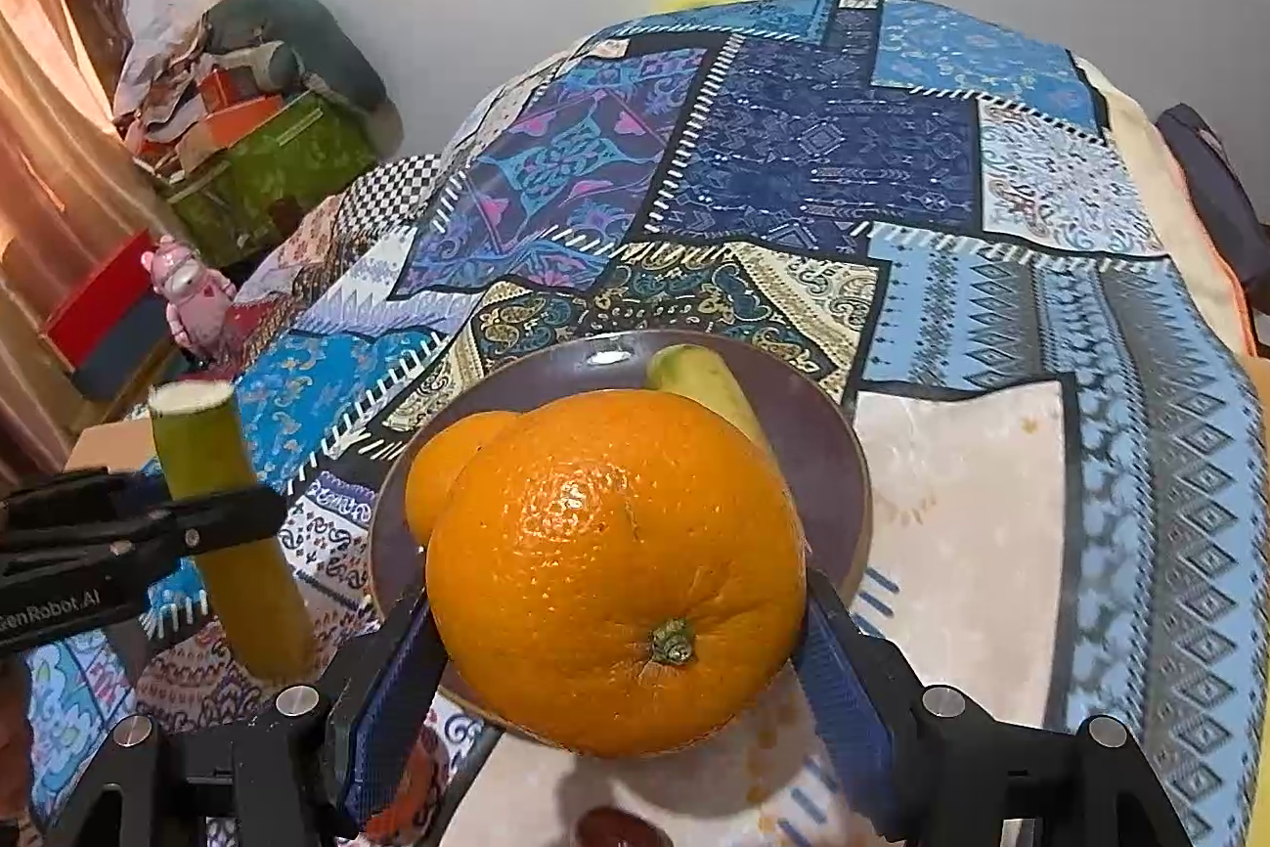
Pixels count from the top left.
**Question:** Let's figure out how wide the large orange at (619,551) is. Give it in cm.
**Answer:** 6.5 cm.

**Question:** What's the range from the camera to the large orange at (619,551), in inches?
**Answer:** 3.6 in.

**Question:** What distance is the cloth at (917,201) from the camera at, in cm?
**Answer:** 31.3 cm.

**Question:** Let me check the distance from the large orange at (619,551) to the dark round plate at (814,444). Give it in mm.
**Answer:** 155 mm.

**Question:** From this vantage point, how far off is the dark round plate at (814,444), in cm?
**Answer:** 22.5 cm.

